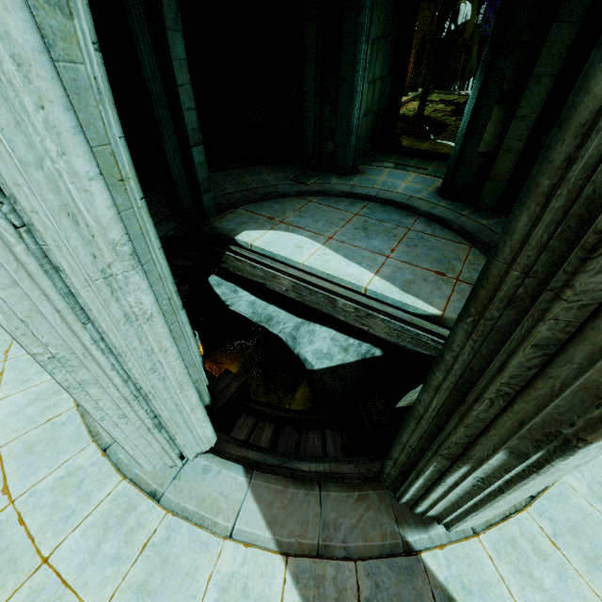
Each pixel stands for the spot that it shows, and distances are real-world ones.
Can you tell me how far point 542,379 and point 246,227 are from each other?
7.78 m

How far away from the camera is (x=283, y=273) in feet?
23.5

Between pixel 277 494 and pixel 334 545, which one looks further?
pixel 277 494

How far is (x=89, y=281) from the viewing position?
1.91m

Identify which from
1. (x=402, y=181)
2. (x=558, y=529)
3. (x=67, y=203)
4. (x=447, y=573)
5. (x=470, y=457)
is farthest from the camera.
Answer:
(x=402, y=181)

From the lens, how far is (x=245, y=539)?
3.30 m

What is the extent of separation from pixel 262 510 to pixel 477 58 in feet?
178

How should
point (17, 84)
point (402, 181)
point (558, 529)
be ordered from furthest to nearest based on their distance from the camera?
point (402, 181), point (558, 529), point (17, 84)

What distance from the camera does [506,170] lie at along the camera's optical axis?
323 inches

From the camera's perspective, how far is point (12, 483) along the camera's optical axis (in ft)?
12.1

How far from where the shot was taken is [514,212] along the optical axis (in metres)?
1.38

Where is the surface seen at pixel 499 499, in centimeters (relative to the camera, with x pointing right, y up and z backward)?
(165, -164, -249)

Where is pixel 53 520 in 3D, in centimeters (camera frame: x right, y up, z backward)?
(-282, -250, -343)

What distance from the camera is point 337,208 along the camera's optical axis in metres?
9.29

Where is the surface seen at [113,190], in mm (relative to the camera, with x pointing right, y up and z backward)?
(-1321, 778, -2119)

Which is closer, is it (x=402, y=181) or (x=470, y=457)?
(x=470, y=457)

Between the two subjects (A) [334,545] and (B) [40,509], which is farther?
(B) [40,509]

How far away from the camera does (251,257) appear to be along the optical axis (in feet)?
25.1

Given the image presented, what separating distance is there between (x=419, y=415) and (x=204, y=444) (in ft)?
8.95

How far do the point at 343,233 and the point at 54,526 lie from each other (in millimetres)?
7585

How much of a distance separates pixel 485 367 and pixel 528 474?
40.6 inches

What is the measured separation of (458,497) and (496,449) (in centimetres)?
112

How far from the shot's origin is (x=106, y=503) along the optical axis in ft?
11.6
